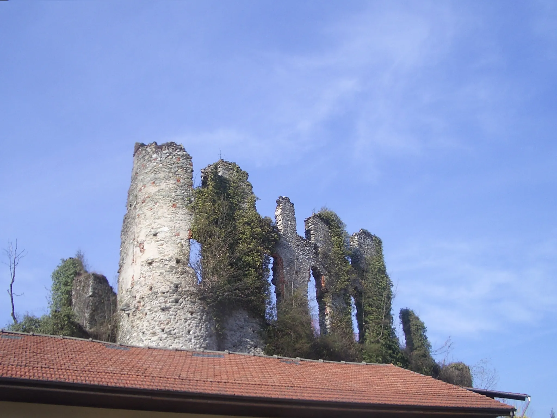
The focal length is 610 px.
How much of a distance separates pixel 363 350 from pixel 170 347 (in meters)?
8.75

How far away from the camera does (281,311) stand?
20.1m

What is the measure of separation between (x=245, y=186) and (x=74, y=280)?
678 cm

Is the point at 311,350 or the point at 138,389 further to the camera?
the point at 311,350

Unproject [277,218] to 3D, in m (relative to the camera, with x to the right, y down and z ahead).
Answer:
(-0.03, 0.37, 23.06)

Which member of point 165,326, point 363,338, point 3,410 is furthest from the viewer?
point 363,338

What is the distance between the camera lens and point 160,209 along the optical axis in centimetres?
1923

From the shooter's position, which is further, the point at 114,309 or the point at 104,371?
the point at 114,309

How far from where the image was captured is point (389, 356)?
23000mm

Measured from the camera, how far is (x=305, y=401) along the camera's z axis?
32.4 ft

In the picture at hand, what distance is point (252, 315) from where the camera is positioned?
1923 cm

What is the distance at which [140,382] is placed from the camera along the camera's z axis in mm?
9250

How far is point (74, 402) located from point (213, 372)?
8.11ft

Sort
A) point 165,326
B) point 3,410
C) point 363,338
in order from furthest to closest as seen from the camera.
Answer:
point 363,338, point 165,326, point 3,410

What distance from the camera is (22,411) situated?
8.66 m

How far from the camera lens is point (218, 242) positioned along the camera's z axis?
18984 millimetres

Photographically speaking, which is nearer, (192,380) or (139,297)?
(192,380)

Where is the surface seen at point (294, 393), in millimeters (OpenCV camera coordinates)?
(257, 3031, 10094)

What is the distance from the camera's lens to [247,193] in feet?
70.0

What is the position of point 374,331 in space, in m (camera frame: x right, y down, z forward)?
(3.69, 4.74, 23.75)

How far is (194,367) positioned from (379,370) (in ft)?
14.8

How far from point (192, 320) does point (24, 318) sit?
636 centimetres

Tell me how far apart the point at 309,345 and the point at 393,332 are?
585cm
